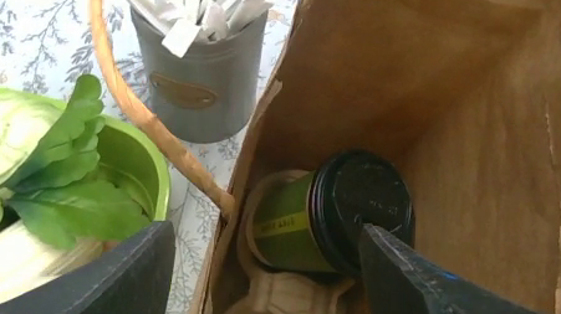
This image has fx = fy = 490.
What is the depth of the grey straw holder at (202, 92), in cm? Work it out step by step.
Actual span ≈ 9.2 cm
Edges: (148, 76), (256, 78)
Span in pixels = √((256 − 148)² + (78 − 76)²) = 108 px
Depth = focal length × actual span ÷ span in pixels = 490 × 9.2 ÷ 108 = 41.7 cm
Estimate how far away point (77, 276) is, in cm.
9.9
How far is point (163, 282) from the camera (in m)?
0.141
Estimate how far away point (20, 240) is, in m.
0.315
